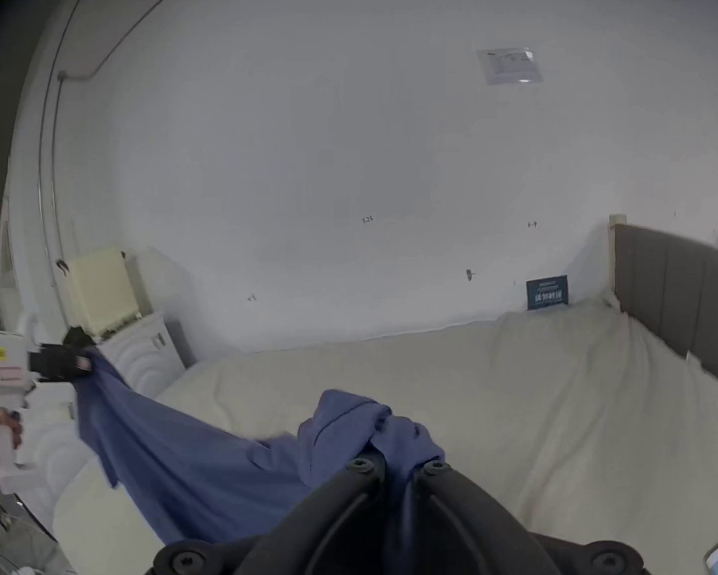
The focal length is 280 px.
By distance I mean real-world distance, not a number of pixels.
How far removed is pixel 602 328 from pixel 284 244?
1.236 metres

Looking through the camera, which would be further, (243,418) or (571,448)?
(243,418)

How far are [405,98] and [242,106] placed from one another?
0.728 metres

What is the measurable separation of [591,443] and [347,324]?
1.006 meters

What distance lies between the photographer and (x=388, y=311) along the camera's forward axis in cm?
115.7

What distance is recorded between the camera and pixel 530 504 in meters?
0.291

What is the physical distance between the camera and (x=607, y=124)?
70.9 centimetres

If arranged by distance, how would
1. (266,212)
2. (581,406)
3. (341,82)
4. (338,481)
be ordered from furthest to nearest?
(266,212) > (341,82) > (581,406) > (338,481)

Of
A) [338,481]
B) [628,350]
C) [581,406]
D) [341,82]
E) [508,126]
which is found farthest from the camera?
[341,82]

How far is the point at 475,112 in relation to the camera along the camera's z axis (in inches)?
34.31

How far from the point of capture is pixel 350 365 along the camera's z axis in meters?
0.929

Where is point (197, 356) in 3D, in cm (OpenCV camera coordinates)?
(-101.8, 38.9, 157.2)

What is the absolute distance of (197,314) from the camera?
4.849 feet

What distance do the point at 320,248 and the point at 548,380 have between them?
946 mm

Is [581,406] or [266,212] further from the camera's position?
[266,212]

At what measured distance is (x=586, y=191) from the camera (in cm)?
81.2

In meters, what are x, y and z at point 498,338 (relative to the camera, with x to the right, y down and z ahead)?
(0.443, 0.156, 0.820)

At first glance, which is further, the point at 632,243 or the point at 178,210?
the point at 178,210

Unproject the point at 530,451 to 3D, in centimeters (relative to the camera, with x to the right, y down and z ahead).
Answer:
(30.2, 28.8, 38.5)

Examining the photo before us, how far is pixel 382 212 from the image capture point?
1065 millimetres

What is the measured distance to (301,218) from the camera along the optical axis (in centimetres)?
116.0

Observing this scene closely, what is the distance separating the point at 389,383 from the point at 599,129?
4.033 feet

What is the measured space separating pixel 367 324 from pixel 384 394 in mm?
497
